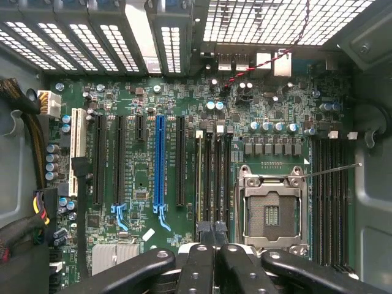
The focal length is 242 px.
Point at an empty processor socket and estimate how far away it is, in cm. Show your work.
Pixel: (273, 211)
Endpoints: (243, 207), (307, 207)
Span in the image = 307 - 243 = 64 px
Physical span ≈ 6.8 cm
Depth = focal length * physical span / span in the image = 242 * 6.8 / 64 = 25.7 cm
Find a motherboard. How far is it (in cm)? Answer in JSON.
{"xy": [153, 92], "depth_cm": 25.3}
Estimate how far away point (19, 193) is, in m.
0.216
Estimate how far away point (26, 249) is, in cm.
19.8
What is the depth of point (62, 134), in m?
0.242
